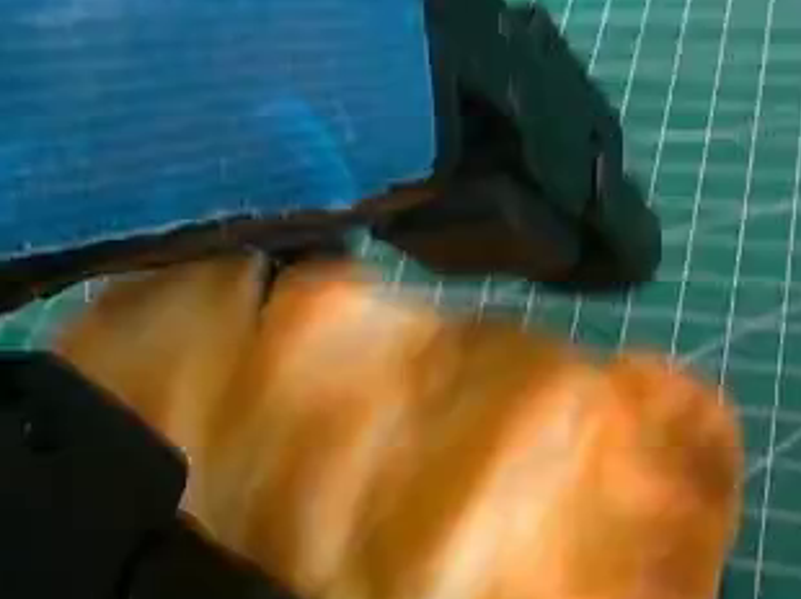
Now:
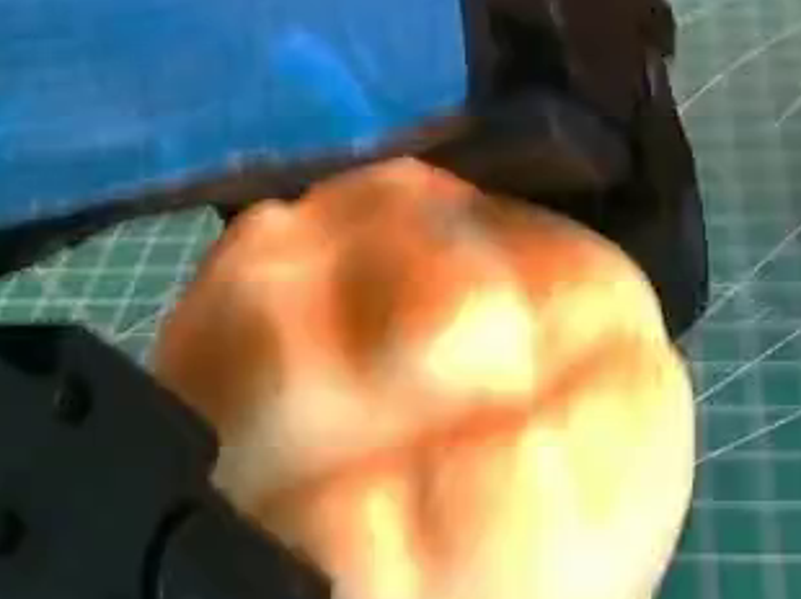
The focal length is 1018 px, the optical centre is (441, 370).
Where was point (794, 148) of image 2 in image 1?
out of view
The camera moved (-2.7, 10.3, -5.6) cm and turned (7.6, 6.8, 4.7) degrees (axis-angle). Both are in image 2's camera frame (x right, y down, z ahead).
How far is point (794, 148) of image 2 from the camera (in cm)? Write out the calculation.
Same point in image 1: out of view, so can't triangulate
Depth by eye ≈ 21.3 cm
